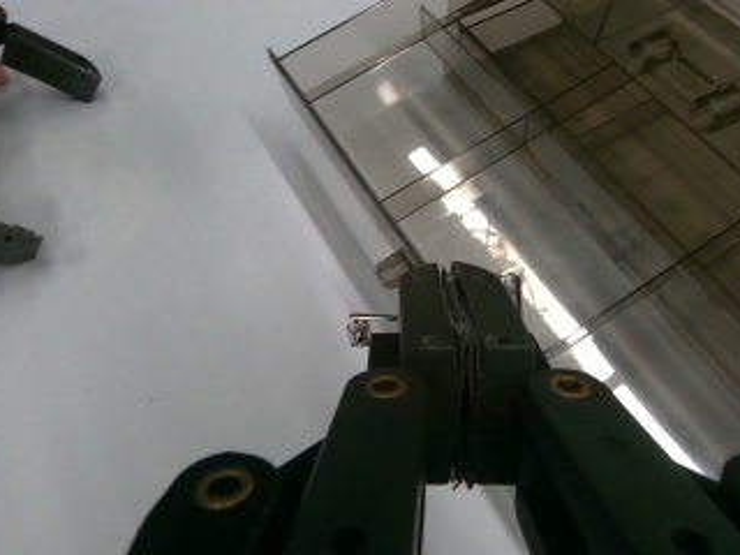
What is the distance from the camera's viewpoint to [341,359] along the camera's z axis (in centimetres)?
19.6

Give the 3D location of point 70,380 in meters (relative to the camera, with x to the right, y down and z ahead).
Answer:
(-0.117, 0.040, 0.203)

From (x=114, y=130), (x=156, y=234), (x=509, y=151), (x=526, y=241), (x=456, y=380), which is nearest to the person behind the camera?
(x=456, y=380)

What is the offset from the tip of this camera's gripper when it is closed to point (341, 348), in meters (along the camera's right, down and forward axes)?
(-0.027, 0.021, 0.087)

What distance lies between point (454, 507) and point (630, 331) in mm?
95

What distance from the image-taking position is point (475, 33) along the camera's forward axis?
0.241 metres

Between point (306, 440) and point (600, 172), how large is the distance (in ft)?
0.556

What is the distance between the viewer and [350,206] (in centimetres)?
22.7

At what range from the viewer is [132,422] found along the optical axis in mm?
193

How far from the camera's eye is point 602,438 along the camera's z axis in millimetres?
59

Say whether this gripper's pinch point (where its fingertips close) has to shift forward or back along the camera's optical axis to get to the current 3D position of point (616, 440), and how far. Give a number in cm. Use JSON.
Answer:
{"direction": "back", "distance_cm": 5.3}

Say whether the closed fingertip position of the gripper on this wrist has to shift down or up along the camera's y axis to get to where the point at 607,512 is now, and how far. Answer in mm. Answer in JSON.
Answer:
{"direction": "down", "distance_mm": 17}

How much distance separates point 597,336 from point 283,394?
4.84 inches

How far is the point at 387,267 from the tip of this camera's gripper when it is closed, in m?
0.052

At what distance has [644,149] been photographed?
222mm

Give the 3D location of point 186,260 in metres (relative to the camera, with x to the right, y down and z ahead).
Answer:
(-0.079, -0.008, 0.223)

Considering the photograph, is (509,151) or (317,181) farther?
(317,181)

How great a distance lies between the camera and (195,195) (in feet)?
0.783

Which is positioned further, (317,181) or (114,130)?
(114,130)

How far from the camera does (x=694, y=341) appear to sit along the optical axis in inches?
7.26

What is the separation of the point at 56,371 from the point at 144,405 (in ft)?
0.135

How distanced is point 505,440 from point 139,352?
0.171 m

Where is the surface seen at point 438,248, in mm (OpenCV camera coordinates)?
(29, -12, 214)

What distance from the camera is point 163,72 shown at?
0.279 meters

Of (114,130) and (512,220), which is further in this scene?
(114,130)

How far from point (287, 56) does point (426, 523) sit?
0.177m

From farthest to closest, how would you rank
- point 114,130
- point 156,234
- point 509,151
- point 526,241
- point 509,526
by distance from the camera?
1. point 114,130
2. point 156,234
3. point 526,241
4. point 509,151
5. point 509,526
